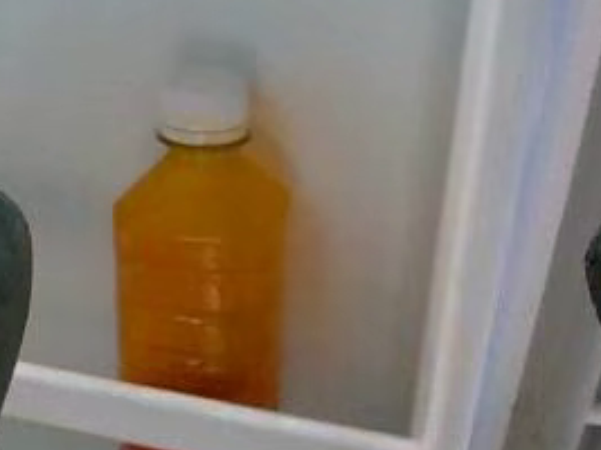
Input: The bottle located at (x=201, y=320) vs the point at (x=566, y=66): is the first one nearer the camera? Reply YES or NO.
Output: NO.
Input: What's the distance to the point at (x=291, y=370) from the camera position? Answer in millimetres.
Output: 377
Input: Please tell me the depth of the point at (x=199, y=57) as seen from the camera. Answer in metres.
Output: 0.302
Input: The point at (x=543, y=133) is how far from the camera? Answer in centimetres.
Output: 24.6
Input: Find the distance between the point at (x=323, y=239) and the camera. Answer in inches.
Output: 13.3
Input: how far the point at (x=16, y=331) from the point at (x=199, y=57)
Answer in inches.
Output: 8.5
